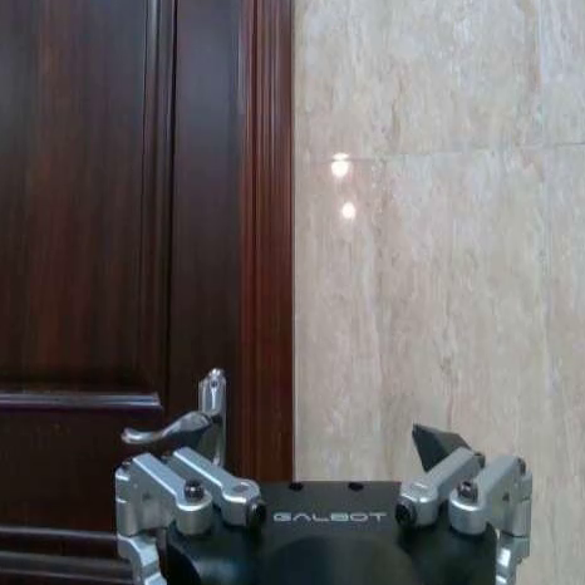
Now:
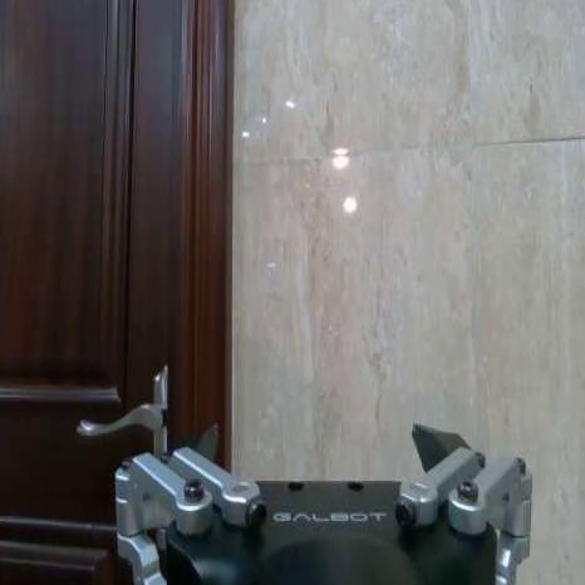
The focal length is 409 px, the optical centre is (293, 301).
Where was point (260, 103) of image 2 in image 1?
[322, 101]
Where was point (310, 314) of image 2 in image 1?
[377, 317]
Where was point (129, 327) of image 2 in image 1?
[172, 331]
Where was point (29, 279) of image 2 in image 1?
[65, 281]
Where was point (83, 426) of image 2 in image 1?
[128, 434]
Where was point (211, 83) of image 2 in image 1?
[273, 80]
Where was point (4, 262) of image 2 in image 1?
[38, 265]
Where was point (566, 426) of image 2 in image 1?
out of view
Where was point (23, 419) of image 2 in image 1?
[58, 427]
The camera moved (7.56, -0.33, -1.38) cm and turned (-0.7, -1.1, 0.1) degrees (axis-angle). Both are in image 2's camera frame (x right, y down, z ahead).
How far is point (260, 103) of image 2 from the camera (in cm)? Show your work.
In image 1: (322, 101)
Lens distortion: small, but non-square pixels can throw off triangulation
Depth by eye ≈ 44.8 cm
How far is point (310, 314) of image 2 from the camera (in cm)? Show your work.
In image 1: (377, 317)
Lens distortion: small
Corrected for the turn = (377, 317) rotated by (0.7, 1.1, -0.1) degrees = (385, 312)
Parallax in x = 385 − 310 = 75 px
Pixels from centre = 385 − 293 = 92 px
Depth = (focal length × move right − pixels from centre × move ahead) ÷ parallax = (409 × 7.56 − 92 × (-1.38)) ÷ 75 = (3092.04 − (-126.96)) ÷ 75 = 3219 ÷ 75 = 42.9 cm
